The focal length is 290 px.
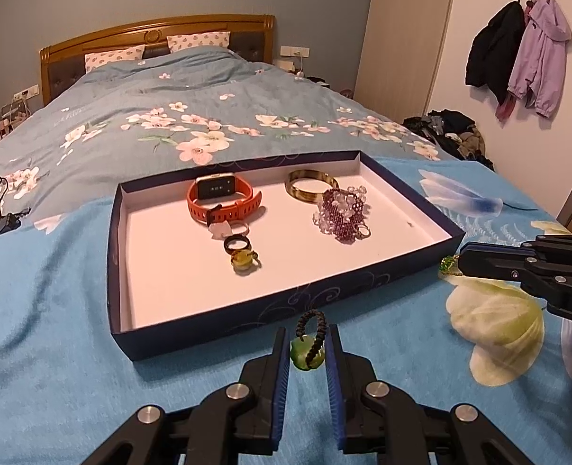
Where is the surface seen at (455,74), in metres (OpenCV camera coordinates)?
(1.081, -1.080, 1.486)

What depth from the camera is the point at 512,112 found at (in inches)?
46.54

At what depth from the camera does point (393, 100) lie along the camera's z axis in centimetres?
208.8

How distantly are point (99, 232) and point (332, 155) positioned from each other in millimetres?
283

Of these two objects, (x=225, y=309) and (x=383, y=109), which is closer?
(x=225, y=309)

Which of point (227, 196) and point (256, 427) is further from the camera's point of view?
point (227, 196)

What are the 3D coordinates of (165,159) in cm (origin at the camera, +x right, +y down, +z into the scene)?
(-21.6, -13.4, 48.3)

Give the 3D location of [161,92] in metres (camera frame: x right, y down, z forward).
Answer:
(-0.516, -0.587, 1.031)

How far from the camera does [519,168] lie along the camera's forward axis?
1225 millimetres

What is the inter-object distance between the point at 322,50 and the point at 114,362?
265.3 centimetres

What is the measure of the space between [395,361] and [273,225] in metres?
0.161

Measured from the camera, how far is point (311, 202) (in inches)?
12.23

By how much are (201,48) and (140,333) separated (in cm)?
198.6

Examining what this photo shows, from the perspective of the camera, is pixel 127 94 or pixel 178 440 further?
pixel 127 94

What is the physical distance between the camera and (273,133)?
2.308ft

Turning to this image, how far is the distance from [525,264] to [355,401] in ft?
0.435

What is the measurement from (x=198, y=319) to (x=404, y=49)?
2.417 meters

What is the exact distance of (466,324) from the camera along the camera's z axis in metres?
0.195

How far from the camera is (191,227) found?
26.1cm

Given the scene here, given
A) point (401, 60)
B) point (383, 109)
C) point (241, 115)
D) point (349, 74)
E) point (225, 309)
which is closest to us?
point (225, 309)

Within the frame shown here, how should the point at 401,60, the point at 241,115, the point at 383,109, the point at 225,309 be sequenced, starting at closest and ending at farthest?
1. the point at 225,309
2. the point at 241,115
3. the point at 401,60
4. the point at 383,109

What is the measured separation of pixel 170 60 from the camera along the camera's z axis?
59.34 inches

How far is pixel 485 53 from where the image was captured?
1119 mm
